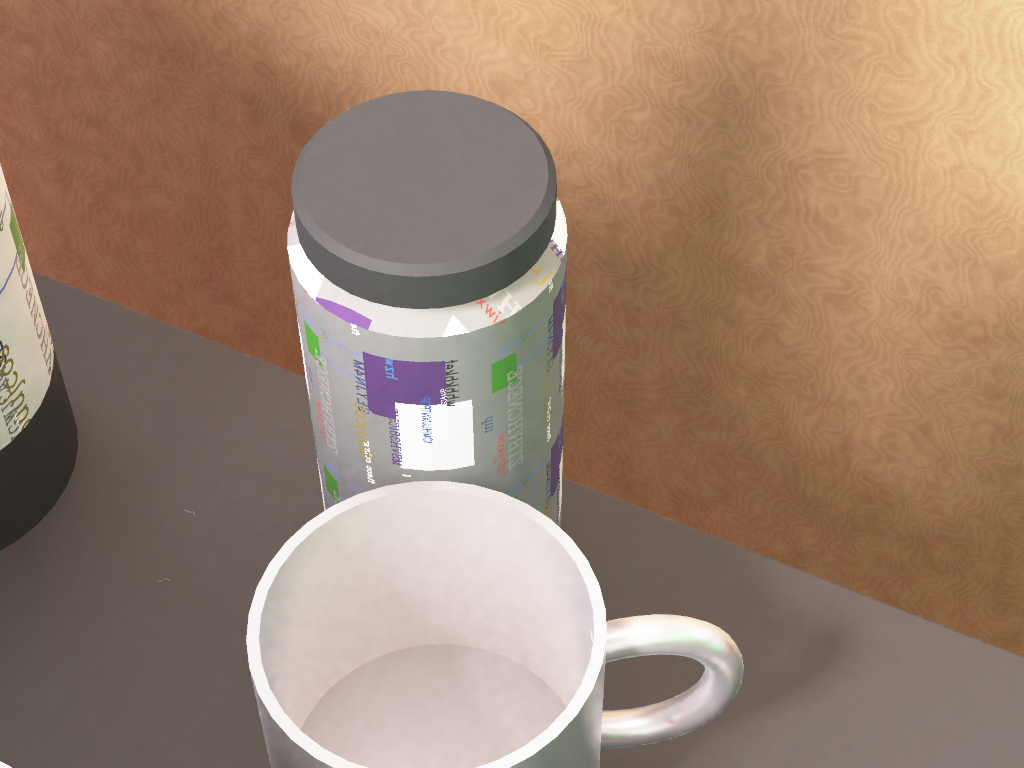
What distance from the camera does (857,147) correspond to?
91.1cm

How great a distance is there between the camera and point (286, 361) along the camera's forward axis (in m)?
1.28

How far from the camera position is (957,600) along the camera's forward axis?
1.13 meters

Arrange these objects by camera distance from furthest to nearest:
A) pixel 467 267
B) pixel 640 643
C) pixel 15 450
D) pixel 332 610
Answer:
pixel 15 450, pixel 332 610, pixel 640 643, pixel 467 267

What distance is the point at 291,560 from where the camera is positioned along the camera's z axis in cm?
47.4

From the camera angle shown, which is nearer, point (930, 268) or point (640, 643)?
point (640, 643)

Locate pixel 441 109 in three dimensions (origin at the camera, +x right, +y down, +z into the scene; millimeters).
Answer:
(-17, -67, 466)

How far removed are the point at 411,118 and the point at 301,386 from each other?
16.3 centimetres

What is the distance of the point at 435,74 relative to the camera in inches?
39.76

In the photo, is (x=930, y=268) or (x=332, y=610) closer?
(x=332, y=610)

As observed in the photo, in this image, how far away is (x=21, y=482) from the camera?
1.826 feet

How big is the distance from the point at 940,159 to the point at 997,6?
0.310 feet

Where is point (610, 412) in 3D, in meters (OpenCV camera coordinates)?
(0.060, 0.017, 1.152)

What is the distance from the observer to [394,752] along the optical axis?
51.9 centimetres

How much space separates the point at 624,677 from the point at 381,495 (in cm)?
10.1

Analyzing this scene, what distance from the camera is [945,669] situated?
539 mm

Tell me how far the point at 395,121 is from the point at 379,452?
0.275 ft

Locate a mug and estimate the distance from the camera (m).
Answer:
(456,641), 0.539 m
